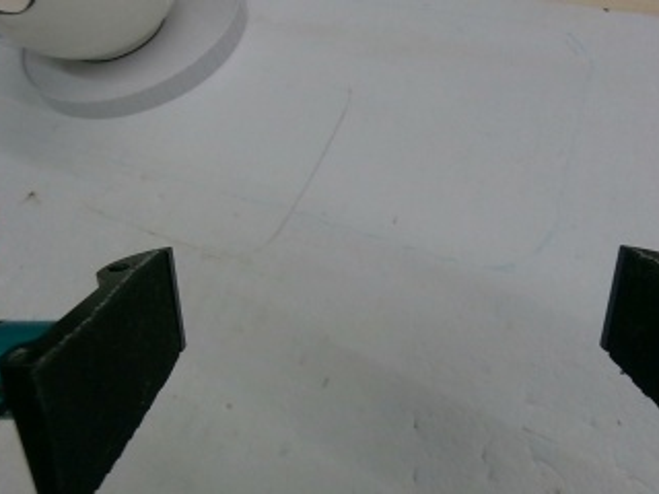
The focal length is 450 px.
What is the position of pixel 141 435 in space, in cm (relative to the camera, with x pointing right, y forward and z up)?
(-8.4, 20.1, -8.4)

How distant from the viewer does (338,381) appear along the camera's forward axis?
0.20 meters

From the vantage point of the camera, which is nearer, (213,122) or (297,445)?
(297,445)

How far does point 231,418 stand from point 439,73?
9.00 inches

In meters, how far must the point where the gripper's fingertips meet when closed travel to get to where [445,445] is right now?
0.10

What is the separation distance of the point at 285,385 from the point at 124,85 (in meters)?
0.23

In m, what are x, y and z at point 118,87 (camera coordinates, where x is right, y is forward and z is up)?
(-0.140, 0.299, 0.106)

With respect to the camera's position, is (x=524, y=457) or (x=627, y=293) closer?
(x=627, y=293)

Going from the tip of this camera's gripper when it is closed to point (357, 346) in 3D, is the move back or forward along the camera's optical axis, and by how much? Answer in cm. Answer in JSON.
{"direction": "forward", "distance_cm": 9.2}

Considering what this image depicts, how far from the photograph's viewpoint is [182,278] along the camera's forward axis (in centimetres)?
23.7

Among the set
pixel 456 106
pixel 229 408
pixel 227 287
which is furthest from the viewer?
pixel 456 106

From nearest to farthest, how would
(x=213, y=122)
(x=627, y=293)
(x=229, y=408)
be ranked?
1. (x=627, y=293)
2. (x=229, y=408)
3. (x=213, y=122)

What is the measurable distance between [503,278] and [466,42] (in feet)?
0.54

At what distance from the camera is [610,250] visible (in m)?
0.20

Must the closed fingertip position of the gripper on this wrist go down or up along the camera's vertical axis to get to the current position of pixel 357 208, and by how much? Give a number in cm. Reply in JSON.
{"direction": "up", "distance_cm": 2.9}

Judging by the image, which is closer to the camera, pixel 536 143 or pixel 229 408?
pixel 229 408

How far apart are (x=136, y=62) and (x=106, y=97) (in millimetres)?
33

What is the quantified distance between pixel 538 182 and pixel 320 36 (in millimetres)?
181

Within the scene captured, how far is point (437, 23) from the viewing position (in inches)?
11.68

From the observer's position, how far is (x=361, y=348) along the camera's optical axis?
7.99 inches

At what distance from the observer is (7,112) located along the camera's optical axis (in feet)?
1.08

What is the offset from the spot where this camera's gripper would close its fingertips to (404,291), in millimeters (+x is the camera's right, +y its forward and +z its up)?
(24, 101, -13)

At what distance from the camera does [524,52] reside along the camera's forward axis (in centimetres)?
27.2

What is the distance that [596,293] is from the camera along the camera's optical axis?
0.20m

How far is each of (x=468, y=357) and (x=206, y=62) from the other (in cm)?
25.1

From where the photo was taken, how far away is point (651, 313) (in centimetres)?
7.9

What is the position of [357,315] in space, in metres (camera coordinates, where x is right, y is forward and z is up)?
(0.013, 0.211, -0.033)
